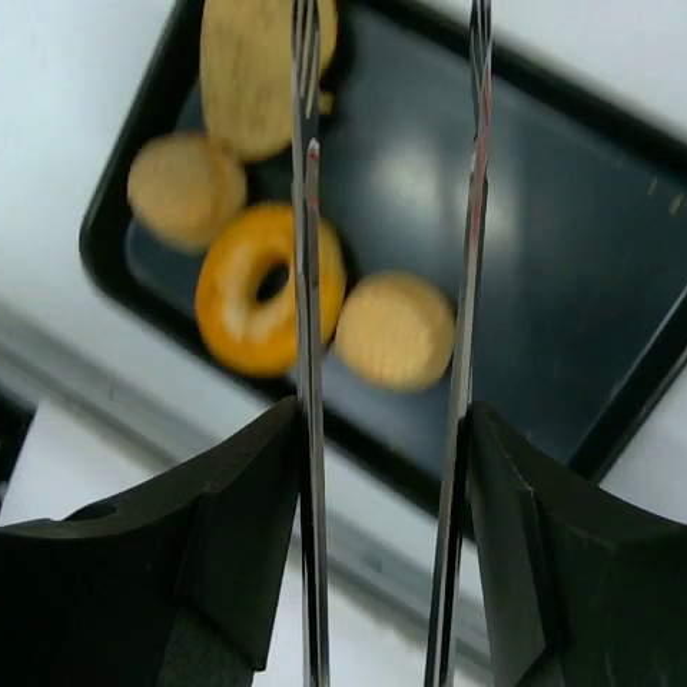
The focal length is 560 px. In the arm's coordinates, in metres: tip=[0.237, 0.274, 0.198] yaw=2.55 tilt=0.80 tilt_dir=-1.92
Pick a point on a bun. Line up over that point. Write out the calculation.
Bun: at (394, 334)
Spot straight below the gripper: (476, 343)
Offset right in the picture ≈ -0.039 m
Offset up in the picture ≈ 0.008 m
Picture right, in the arm's axes = (cos(yaw), sin(yaw)) = (cos(2.55), sin(2.55)) = (-0.830, 0.558)
Picture up, in the arm's axes = (-sin(yaw), cos(yaw)) = (-0.558, -0.830)
Move = offset right * picture right + offset up * picture up = -0.039 * (-0.830, 0.558) + 0.008 * (-0.558, -0.830) = (0.028, -0.028) m
New position = tip + move = (0.237, 0.274) + (0.028, -0.028) = (0.265, 0.246) m
Length of the move = sqrt(0.028^2 + (-0.028)^2) = 0.040 m
Lined up to begin with (within 0.02 m)? 0.040 >= 0.02, so no
